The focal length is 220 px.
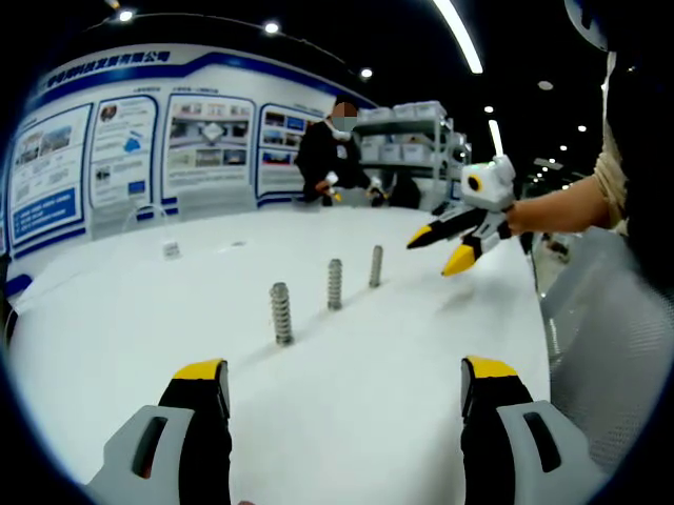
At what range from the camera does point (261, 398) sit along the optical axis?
127mm

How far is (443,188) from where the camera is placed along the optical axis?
2.63m

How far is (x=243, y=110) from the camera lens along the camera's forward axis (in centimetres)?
175.2

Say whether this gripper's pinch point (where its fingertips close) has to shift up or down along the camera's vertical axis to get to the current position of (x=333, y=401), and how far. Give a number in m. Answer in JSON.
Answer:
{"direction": "down", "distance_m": 0.041}

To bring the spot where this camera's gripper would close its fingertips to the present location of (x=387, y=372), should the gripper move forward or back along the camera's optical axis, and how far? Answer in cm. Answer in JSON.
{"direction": "forward", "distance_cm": 4.4}

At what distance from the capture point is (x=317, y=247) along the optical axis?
0.49 meters

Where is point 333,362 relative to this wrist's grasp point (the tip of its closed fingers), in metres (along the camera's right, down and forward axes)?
(-0.010, 0.028, 0.055)

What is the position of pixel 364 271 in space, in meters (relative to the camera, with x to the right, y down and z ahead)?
(0.040, 0.024, 0.367)

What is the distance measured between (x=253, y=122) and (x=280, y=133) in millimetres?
359

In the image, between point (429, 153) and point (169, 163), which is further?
point (429, 153)

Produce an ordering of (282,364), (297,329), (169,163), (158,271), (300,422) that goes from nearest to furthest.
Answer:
(300,422)
(282,364)
(297,329)
(158,271)
(169,163)

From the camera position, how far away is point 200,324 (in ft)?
0.64

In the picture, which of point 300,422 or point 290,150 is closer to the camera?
point 300,422

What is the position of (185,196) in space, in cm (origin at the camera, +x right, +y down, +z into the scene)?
(-71.7, -28.4, 82.6)

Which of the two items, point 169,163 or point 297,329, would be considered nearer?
point 297,329

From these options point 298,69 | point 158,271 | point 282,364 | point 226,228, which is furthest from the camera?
point 298,69

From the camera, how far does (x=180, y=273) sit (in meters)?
0.31

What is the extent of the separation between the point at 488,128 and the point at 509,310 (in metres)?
5.26

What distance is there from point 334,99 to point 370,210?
2232 mm

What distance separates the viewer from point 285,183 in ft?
7.88

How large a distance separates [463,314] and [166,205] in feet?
7.20

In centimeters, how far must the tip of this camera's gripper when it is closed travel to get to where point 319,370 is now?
5.8

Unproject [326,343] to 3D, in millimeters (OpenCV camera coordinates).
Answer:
(-13, 79, 194)

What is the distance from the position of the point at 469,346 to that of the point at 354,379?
0.399 ft

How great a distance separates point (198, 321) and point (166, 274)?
0.593ft

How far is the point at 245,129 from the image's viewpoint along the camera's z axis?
1.85m

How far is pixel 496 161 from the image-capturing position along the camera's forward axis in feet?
0.78
